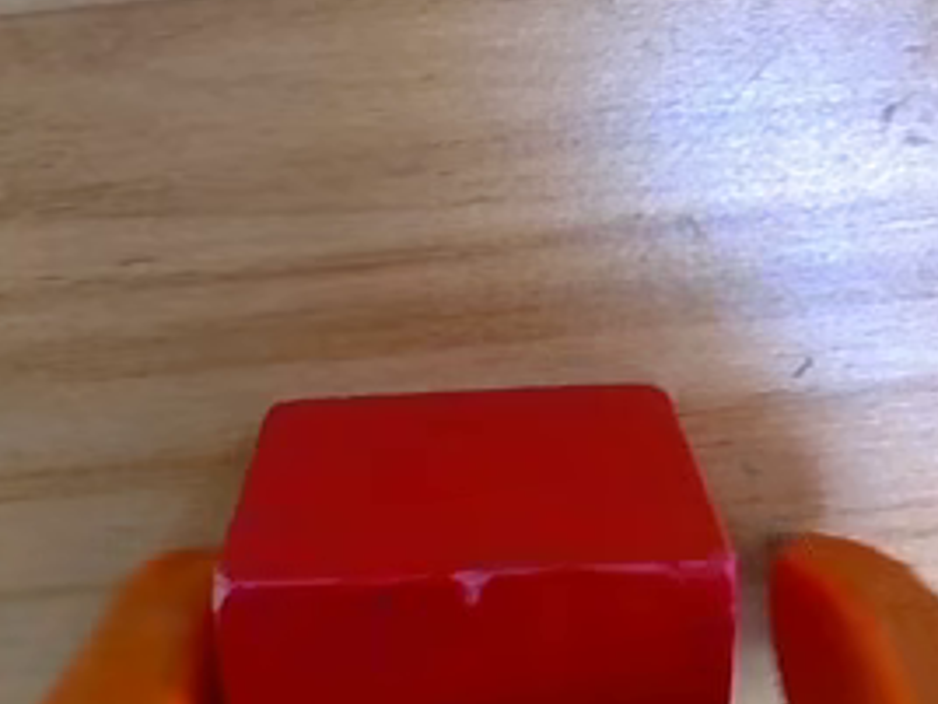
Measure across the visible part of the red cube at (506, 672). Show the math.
Physical span ≈ 3.9 cm
Endpoints: (221, 687), (731, 661)
Span in the image = √((731 − 221)² + (687 − 661)²) = 511 px
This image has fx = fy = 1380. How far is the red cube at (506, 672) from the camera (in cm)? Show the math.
Distance = focal length × physical span / span in the image = 1380 × 3.9 / 511 = 10.5 cm
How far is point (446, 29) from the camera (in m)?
0.125
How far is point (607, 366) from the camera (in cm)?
13.9
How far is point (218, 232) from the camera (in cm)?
13.3
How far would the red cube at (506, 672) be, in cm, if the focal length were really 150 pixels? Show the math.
Distance = focal length × physical span / span in the image = 150 × 3.9 / 511 = 1.1 cm
